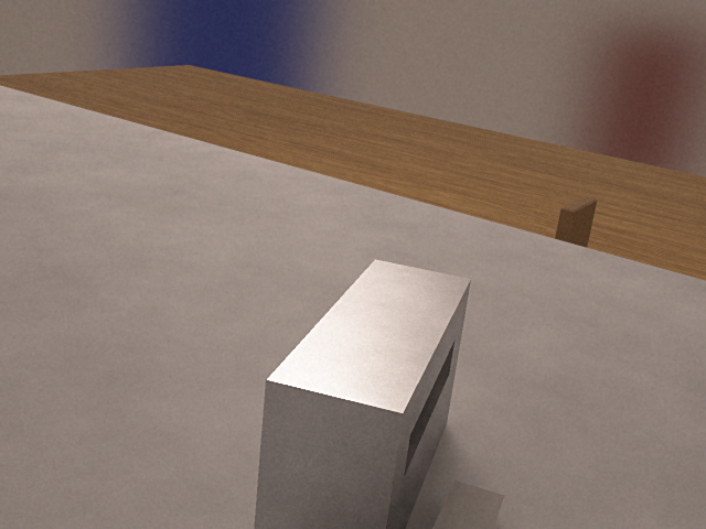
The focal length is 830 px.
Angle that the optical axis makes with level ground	20°
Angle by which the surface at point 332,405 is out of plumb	0°
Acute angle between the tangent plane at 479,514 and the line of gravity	90°
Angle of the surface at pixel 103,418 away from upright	90°
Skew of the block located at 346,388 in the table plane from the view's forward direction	15°
